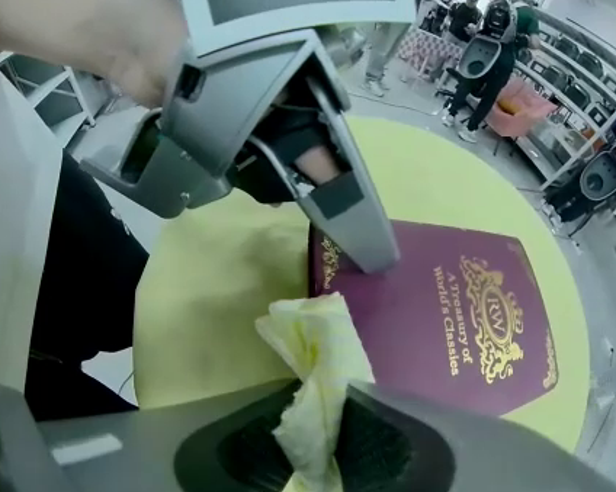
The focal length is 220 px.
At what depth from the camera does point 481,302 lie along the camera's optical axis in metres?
0.131

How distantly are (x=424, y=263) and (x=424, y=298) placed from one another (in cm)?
2.7

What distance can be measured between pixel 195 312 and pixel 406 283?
0.519 ft

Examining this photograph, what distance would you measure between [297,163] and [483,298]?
0.161 meters

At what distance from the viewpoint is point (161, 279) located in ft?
0.550

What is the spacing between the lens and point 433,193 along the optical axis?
10.05 inches

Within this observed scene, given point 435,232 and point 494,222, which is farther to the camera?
point 494,222

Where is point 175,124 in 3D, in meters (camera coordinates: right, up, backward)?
(-0.055, 0.051, -0.079)

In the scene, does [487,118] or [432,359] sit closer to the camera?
[432,359]

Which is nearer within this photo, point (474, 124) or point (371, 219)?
point (371, 219)

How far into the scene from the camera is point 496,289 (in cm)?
13.8

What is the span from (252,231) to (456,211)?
0.248 metres

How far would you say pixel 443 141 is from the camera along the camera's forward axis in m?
0.327

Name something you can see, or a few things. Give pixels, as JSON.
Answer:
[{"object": "crumpled pale yellow cloth", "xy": [314, 370]}]

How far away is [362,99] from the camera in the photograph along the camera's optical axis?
6.377 ft

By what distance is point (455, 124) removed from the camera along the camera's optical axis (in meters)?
2.028

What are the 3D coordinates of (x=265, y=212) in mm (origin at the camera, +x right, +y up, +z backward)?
(-42, 33, -212)

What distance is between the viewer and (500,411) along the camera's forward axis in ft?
0.309
